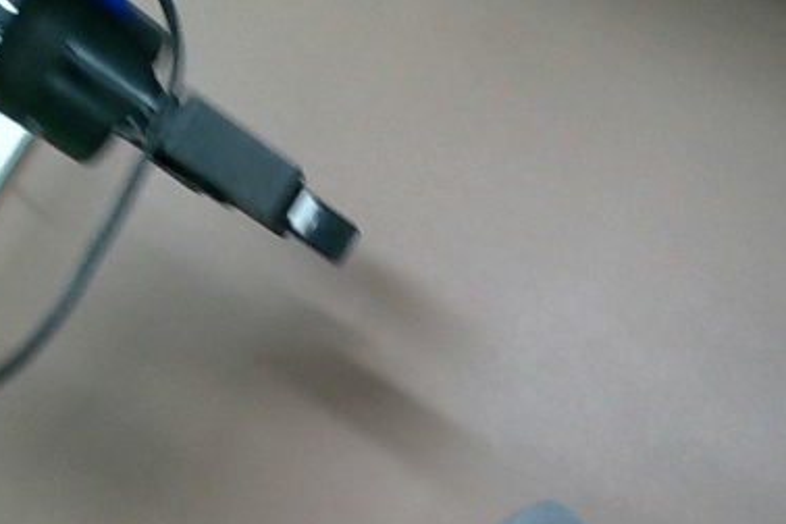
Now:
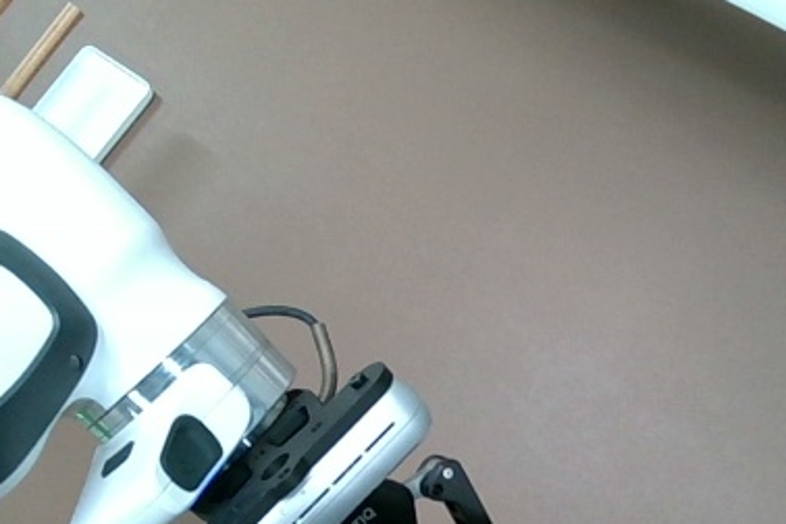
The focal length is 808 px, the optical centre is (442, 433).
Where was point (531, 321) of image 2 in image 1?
[510, 263]
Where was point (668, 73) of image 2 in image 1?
out of view
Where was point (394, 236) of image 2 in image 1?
[354, 184]
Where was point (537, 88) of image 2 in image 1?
[495, 8]
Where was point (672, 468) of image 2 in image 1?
[676, 408]
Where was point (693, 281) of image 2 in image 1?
[682, 204]
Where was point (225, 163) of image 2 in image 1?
hidden
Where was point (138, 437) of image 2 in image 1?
moved
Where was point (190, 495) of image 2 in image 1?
moved
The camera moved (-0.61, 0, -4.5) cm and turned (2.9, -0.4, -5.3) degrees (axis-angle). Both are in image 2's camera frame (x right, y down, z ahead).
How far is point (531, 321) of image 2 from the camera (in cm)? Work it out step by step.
Match in image 1: (510, 263)
Lens distortion: small
Without the rotation = (510, 263) rotated by (-2.9, 0.4, 5.3) degrees = (528, 312)
Disparity in y = 312 − 321 = -9 px, too small to triangulate
Depth by eye ≈ 66.1 cm
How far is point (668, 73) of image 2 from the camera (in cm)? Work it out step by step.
Match in image 1: out of view, so can't triangulate
Depth by eye ≈ 68.6 cm
